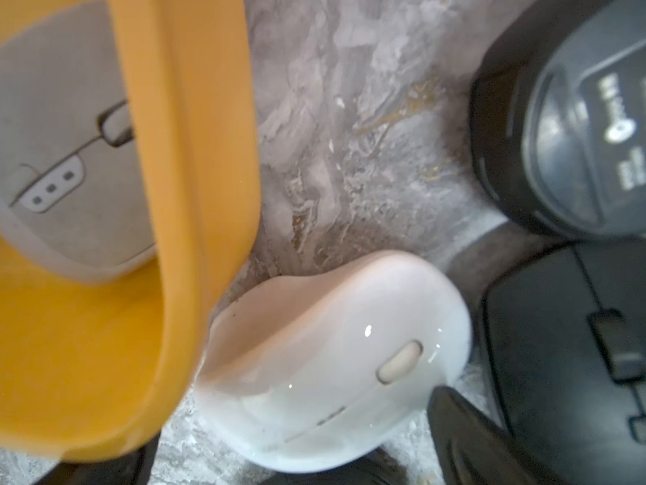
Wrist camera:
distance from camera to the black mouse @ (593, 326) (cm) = 7.5
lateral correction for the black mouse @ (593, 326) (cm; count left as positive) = -7.9
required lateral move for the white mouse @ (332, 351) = right
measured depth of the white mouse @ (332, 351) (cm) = 9.0
